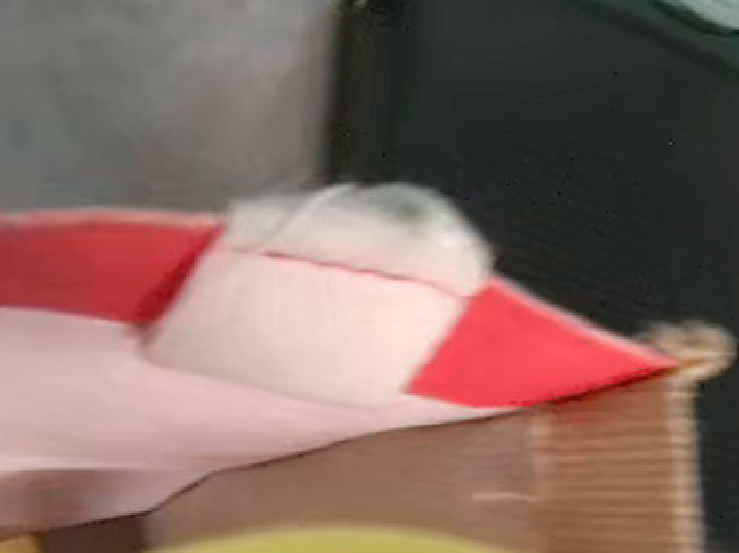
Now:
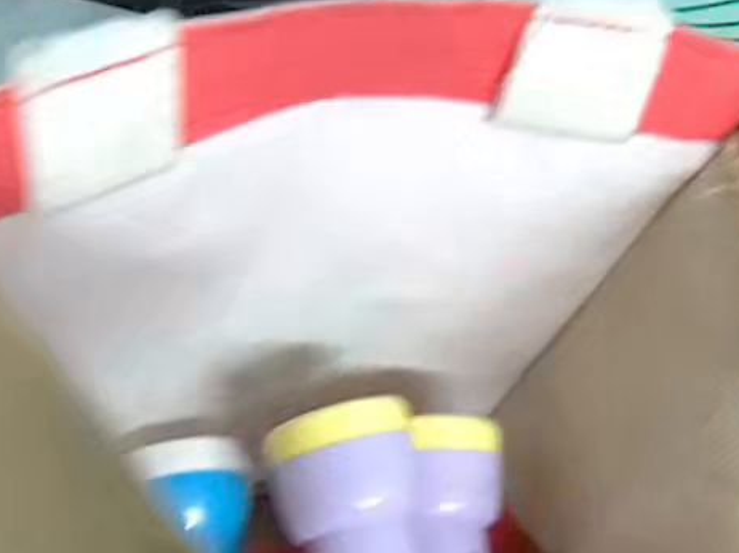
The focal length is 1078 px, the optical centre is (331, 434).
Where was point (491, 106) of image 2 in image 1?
[140, 331]
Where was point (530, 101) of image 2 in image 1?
[207, 342]
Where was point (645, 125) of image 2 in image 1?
[401, 389]
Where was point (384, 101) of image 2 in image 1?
out of view
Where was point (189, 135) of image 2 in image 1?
out of view
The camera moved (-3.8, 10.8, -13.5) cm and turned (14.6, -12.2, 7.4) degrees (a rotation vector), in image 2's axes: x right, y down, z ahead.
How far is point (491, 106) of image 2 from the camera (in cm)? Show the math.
Match in image 1: (140, 331)
Lens distortion: small, but non-square pixels can throw off triangulation
Estimated depth ~ 28.6 cm
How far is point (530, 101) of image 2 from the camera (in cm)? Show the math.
Match in image 1: (207, 342)
Lens distortion: small, but non-square pixels can throw off triangulation
Estimated depth ~ 28.3 cm
